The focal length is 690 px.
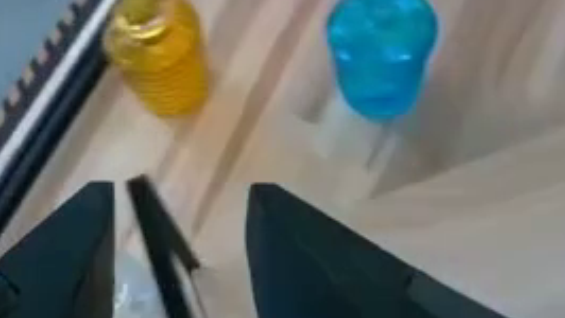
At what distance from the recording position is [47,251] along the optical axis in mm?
76

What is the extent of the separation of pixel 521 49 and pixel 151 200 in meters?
0.339

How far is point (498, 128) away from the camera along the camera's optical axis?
519 millimetres

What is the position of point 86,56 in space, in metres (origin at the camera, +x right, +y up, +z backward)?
(-0.167, 0.087, -0.565)

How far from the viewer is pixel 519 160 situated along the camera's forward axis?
0.458 m

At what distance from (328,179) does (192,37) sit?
14.0 centimetres

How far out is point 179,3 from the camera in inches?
18.97

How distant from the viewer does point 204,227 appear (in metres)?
0.500

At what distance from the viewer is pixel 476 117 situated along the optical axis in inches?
20.58

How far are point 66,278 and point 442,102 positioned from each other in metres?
0.483

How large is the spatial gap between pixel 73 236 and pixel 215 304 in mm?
358

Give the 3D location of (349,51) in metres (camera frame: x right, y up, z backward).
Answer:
(0.041, 0.070, -0.465)

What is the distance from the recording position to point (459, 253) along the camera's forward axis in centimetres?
43.4

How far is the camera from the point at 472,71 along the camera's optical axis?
540mm

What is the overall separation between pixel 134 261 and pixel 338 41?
0.667ft

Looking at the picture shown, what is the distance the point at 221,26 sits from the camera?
57.9cm

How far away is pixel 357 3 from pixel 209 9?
0.167 metres

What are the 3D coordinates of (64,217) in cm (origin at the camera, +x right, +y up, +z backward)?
(-2.8, -0.8, -8.7)
